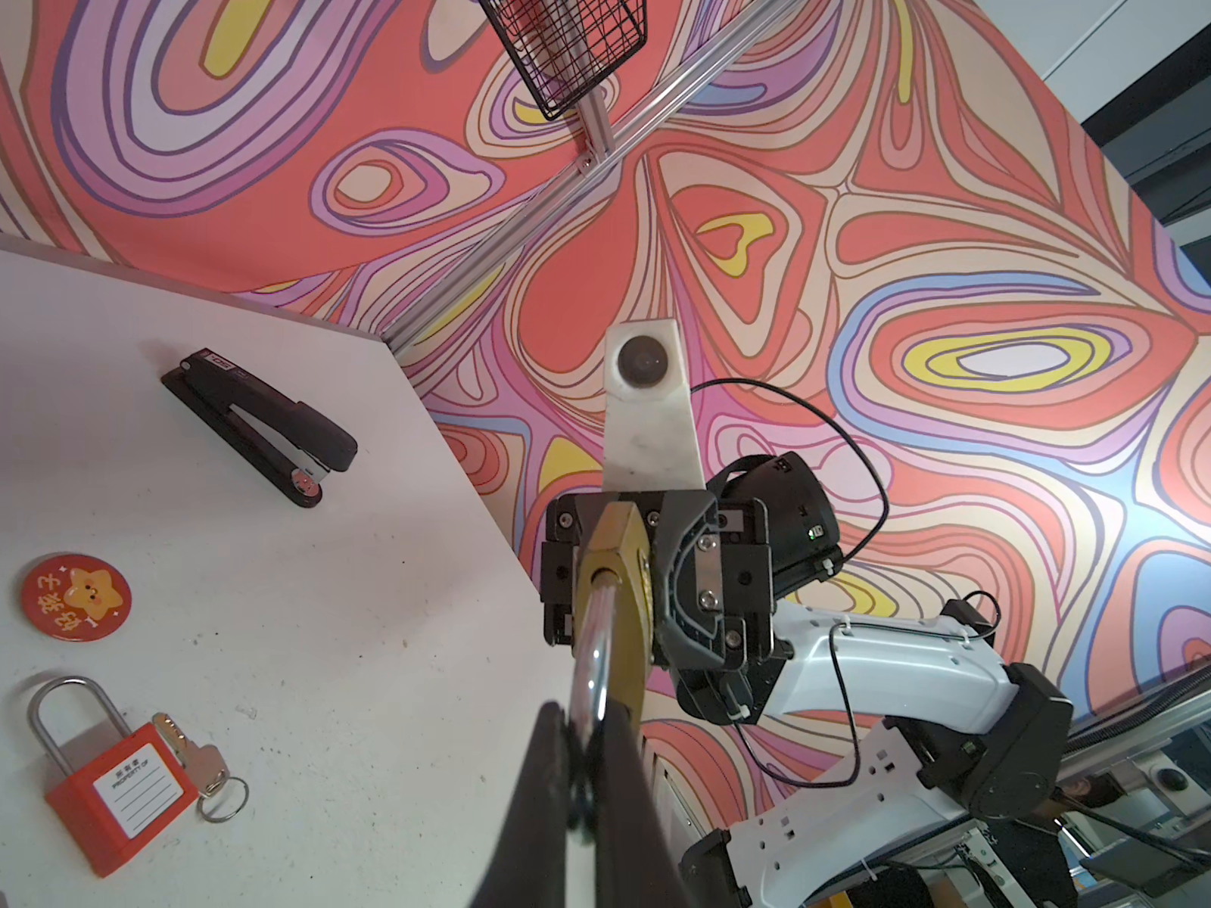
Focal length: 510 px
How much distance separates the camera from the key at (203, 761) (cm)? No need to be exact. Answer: approx. 29 cm
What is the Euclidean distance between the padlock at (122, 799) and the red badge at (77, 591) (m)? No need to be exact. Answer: approx. 0.11 m
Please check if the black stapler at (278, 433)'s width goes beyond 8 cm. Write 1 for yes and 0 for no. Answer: 0
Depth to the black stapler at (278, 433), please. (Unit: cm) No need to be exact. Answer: approx. 47 cm
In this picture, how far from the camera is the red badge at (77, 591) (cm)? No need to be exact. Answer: approx. 28 cm
